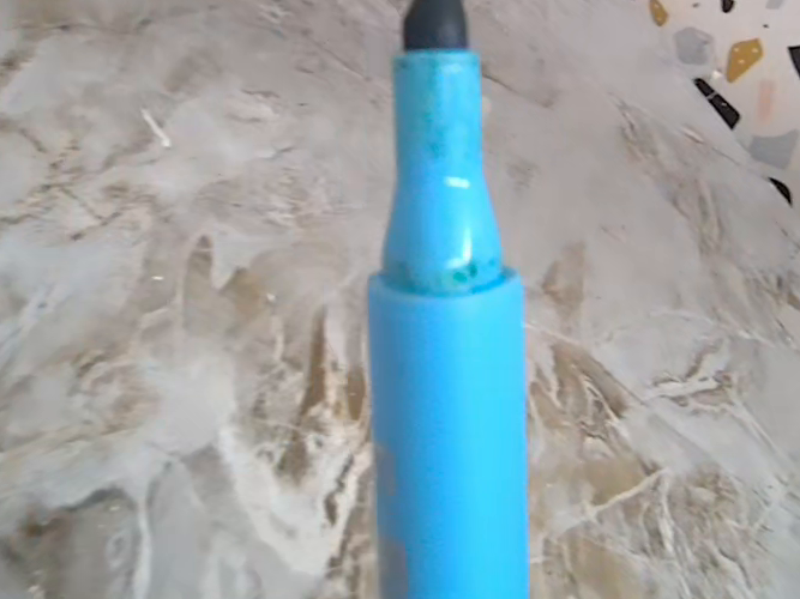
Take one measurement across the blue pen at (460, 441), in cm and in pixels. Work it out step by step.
True size ≈ 1.3 cm
Edges: (375, 445), (526, 439)
Size in the image = √((526 - 375)² + (445 - 439)²) = 151 px
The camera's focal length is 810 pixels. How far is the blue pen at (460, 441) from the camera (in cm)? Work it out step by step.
Distance from the camera = focal length · true size / size in the image = 810 · 1.3 / 151 = 7.0 cm
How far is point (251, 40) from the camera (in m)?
0.37
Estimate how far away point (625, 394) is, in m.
0.38
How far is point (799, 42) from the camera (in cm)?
68.9
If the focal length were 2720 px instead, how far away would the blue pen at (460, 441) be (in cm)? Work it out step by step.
Distance from the camera = focal length · true size / size in the image = 2720 · 1.3 / 151 = 23.4 cm
